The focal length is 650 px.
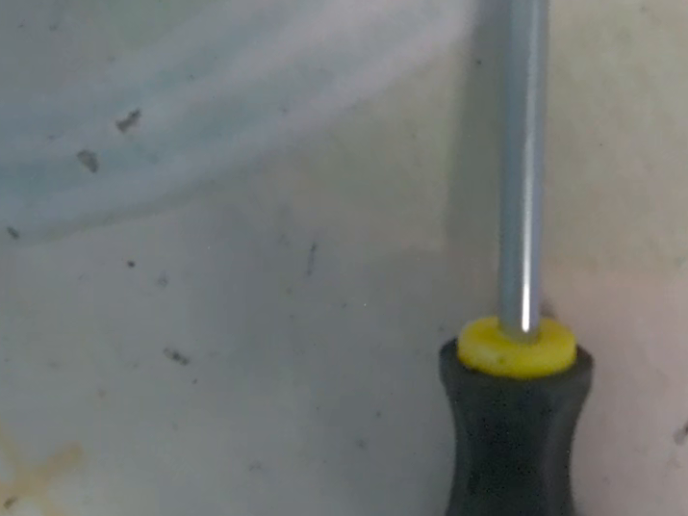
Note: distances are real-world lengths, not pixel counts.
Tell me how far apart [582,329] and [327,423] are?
0.131 feet

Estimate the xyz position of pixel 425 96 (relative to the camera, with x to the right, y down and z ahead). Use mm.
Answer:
(10, -19, 80)

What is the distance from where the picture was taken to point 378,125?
8.3 centimetres

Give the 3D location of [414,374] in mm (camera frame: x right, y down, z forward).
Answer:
(10, 15, 91)

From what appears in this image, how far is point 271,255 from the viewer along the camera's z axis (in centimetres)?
9.5

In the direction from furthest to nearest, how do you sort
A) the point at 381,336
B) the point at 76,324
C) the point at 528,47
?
1. the point at 76,324
2. the point at 381,336
3. the point at 528,47

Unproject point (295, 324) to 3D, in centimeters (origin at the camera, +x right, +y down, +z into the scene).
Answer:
(-0.6, 0.9, 9.7)

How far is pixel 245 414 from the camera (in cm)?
10.5

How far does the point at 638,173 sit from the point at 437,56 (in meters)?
0.028

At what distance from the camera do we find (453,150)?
0.080 metres

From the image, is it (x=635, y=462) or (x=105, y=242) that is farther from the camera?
(x=105, y=242)

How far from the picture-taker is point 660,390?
3.09 inches

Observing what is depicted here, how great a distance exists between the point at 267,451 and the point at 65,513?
41 millimetres

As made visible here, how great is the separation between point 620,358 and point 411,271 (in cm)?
2.9

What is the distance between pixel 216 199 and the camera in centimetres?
9.6

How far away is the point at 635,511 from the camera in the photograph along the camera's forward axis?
8.5 centimetres

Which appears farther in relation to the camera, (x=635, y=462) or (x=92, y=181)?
(x=92, y=181)

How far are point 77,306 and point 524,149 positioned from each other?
0.072 m

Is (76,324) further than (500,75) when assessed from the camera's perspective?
Yes

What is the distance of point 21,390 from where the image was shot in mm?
120

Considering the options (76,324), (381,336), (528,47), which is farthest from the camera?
(76,324)

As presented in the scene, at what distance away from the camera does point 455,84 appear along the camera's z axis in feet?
0.254
